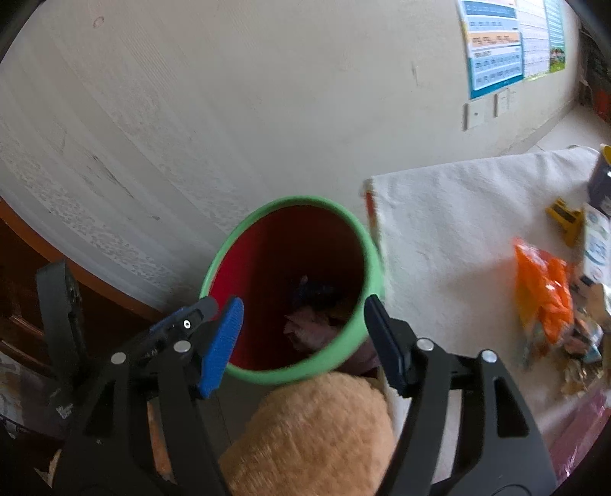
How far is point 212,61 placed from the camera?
24.8 centimetres

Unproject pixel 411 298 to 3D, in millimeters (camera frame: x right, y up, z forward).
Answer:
(111, -60, 220)

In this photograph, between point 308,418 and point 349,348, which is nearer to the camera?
point 308,418

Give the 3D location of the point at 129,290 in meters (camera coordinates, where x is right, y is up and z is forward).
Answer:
(-0.476, -0.139, 0.497)

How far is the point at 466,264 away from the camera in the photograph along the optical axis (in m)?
0.211

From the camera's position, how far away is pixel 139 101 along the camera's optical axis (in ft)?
0.797

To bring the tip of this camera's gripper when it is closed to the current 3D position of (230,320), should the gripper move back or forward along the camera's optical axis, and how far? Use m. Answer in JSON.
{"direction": "back", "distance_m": 0.031}

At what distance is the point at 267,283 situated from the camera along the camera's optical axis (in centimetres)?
40.8

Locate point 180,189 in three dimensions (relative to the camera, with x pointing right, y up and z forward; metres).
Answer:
(-0.226, 0.093, 0.378)

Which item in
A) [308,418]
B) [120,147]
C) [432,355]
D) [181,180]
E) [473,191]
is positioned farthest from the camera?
[181,180]

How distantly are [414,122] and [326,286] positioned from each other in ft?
1.335

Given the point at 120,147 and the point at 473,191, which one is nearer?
the point at 473,191

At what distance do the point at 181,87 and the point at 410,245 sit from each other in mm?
384

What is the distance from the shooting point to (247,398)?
608mm

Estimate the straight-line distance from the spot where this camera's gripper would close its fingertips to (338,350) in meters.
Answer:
0.091

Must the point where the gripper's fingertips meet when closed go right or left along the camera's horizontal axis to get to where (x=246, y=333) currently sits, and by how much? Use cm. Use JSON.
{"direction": "left", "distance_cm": 9.5}

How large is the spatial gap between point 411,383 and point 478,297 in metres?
0.193

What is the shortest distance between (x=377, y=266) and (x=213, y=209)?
338mm

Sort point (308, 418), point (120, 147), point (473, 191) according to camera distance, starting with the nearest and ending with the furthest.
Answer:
point (308, 418), point (473, 191), point (120, 147)

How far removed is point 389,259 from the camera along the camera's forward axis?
0.827 ft

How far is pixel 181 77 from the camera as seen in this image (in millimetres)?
247

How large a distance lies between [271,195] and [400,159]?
0.315 m

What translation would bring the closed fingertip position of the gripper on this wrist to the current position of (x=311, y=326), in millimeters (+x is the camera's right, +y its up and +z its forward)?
(11, -116, 262)

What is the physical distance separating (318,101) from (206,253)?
40.1cm

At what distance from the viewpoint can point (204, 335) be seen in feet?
0.270

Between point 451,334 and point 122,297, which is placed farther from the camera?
point 122,297

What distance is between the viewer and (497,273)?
0.189 metres
